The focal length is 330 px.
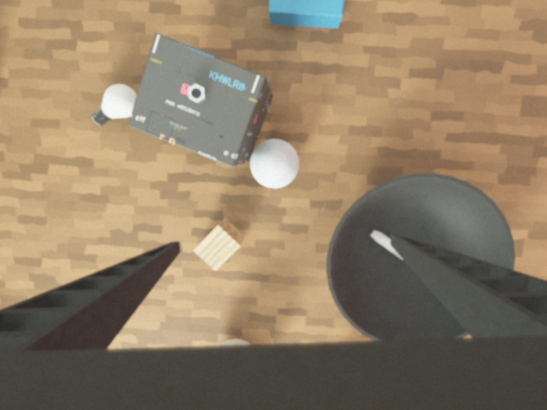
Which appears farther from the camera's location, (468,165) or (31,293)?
(31,293)

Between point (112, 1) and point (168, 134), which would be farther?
point (112, 1)

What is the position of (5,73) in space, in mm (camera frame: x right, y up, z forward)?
(-233, 115, 287)

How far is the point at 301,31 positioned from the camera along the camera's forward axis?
0.267 meters

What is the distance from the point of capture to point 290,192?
29.2 cm

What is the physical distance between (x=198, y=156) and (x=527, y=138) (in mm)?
282

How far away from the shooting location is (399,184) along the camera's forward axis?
0.252 m

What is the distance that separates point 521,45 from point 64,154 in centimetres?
39.9

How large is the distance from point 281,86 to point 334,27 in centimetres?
6.2

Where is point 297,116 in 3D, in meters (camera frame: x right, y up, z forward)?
(0.021, 0.076, 0.279)

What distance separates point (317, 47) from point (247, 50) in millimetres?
58

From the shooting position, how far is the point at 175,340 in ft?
1.065

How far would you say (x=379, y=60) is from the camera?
26.8cm

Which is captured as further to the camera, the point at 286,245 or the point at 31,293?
the point at 31,293

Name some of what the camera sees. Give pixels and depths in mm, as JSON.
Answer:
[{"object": "ball", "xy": [274, 163], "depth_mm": 248}, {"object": "bowl", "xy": [385, 277], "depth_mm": 296}, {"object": "plug", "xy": [383, 241], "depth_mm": 281}, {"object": "bulb", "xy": [115, 104], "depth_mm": 261}, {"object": "box", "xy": [207, 119], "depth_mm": 204}, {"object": "block", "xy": [220, 244], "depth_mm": 273}]

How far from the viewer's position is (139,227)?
305mm

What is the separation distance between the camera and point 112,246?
31.0 centimetres

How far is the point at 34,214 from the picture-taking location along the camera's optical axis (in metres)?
0.309
